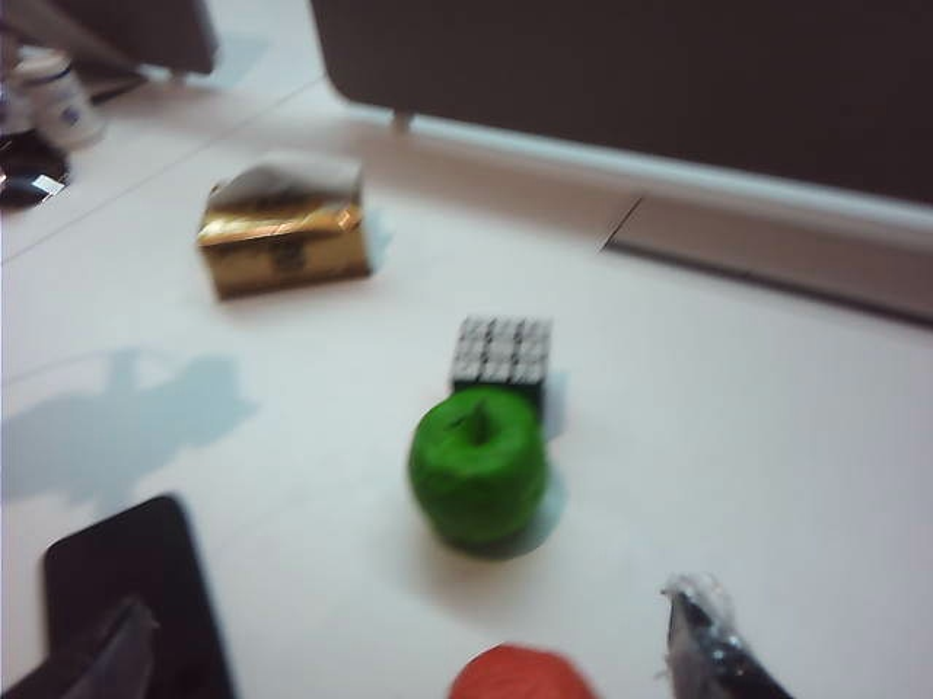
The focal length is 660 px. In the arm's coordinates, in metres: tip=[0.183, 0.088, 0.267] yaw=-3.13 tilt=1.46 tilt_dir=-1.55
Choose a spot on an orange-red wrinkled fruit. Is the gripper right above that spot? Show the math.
Orange-red wrinkled fruit: pixel (506, 670)
Spot straight below the gripper: below the image
Offset right in the image ≈ 0.008 m
Offset up in the image ≈ 0.077 m
Image right, in the arm's axes = (cos(yaw), sin(yaw)) = (cos(-3.13), sin(-3.13)) = (-1.000, -0.012)
Image up, in the arm's axes = (-sin(yaw), cos(yaw)) = (0.012, -1.000)
Move = offset right * image right + offset up * image up = 0.008 * (-1.000, -0.012) + 0.077 * (0.012, -1.000) = (-0.007, -0.077) m
Target = tip + move = (0.183, 0.088) + (-0.007, -0.077) = (0.176, 0.011) m
Length of the move = sqrt((-0.007)^2 + (-0.077)^2) = 0.077 m
Lined up (within 0.02 m)? 0.077 >= 0.02, so no
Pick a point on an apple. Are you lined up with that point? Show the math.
Apple: pixel (477, 466)
Spot straight below the gripper: below the image
Offset right in the image ≈ -0.005 m
Offset up in the image ≈ 0.175 m
Image right, in the arm's axes = (cos(yaw), sin(yaw)) = (cos(-3.13), sin(-3.13)) = (-1.000, -0.012)
Image up, in the arm's axes = (-sin(yaw), cos(yaw)) = (0.012, -1.000)
Move = offset right * image right + offset up * image up = -0.005 * (-1.000, -0.012) + 0.175 * (0.012, -1.000) = (0.007, -0.175) m
Target = tip + move = (0.183, 0.088) + (0.007, -0.175) = (0.190, -0.087) m
Length of the move = sqrt(0.007^2 + (-0.175)^2) = 0.175 m
Lined up (within 0.02 m)? 0.175 >= 0.02, so no
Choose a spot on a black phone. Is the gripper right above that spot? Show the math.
Black phone: pixel (134, 554)
Spot straight below the gripper: below the image
Offset right in the image ≈ -0.206 m
Offset up in the image ≈ 0.170 m
Image right, in the arm's axes = (cos(yaw), sin(yaw)) = (cos(-3.13), sin(-3.13)) = (-1.000, -0.012)
Image up, in the arm's axes = (-sin(yaw), cos(yaw)) = (0.012, -1.000)
Move = offset right * image right + offset up * image up = -0.206 * (-1.000, -0.012) + 0.170 * (0.012, -1.000) = (0.208, -0.168) m
Target = tip + move = (0.183, 0.088) + (0.208, -0.168) = (0.391, -0.080) m
Length of the move = sqrt(0.208^2 + (-0.168)^2) = 0.267 m
Lined up (within 0.02 m)? 0.267 >= 0.02, so no
